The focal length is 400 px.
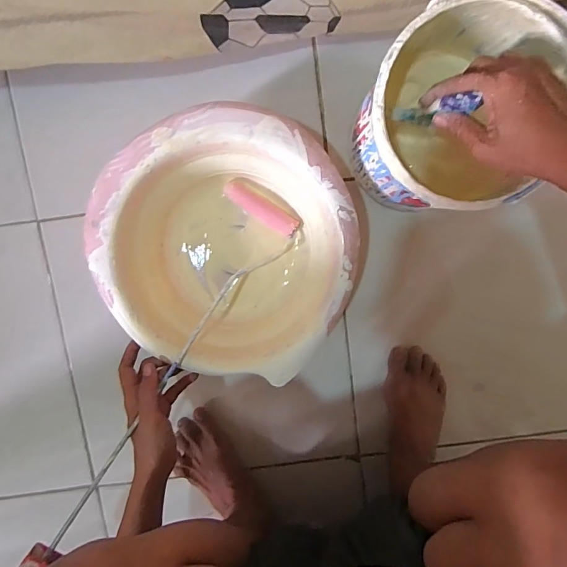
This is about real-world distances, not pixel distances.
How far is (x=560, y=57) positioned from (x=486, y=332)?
0.364m

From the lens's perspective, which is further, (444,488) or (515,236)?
(515,236)

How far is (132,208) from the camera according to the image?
446 mm

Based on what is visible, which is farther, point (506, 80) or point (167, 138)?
point (167, 138)

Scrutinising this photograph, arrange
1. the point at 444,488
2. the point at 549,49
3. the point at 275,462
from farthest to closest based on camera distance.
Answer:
the point at 275,462, the point at 549,49, the point at 444,488

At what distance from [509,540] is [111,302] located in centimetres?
40.9

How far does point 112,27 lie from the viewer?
0.409 metres

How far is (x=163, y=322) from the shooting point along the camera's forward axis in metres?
0.464

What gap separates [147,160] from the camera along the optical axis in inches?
16.81

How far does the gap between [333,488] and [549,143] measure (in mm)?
533

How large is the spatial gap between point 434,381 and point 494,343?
0.372 feet

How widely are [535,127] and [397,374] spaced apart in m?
0.353

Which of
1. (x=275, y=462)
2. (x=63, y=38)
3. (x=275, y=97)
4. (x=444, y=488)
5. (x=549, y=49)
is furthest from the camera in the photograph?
(x=275, y=462)

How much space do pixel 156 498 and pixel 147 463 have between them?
0.045m

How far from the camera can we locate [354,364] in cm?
57.1

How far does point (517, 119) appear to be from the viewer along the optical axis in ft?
0.991

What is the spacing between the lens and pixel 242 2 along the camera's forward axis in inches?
14.96

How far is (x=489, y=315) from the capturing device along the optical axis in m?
0.585

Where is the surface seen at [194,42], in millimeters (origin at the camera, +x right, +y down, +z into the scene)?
(-99, -268, 444)

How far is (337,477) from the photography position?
0.611m

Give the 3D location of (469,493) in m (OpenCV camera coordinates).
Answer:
(0.125, 0.141, 0.269)

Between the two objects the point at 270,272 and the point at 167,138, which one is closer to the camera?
the point at 167,138

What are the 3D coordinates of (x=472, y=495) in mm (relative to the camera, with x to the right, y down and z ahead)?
(125, 140, 265)
